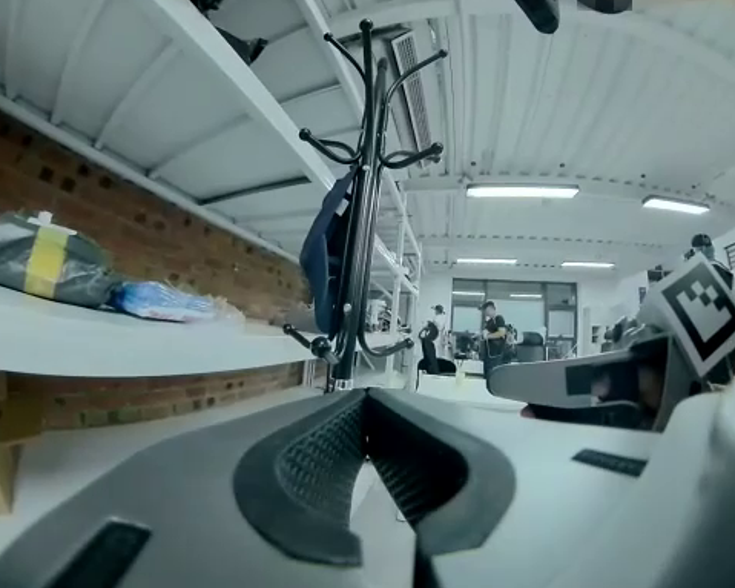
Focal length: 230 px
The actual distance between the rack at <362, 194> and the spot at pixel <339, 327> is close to 22.7 centimeters.
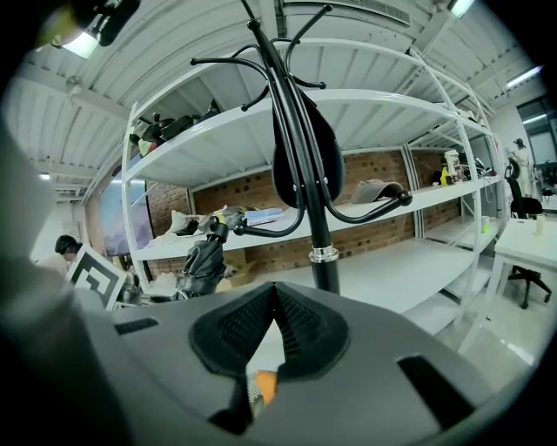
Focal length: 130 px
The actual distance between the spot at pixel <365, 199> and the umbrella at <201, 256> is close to 51.4 centimeters.
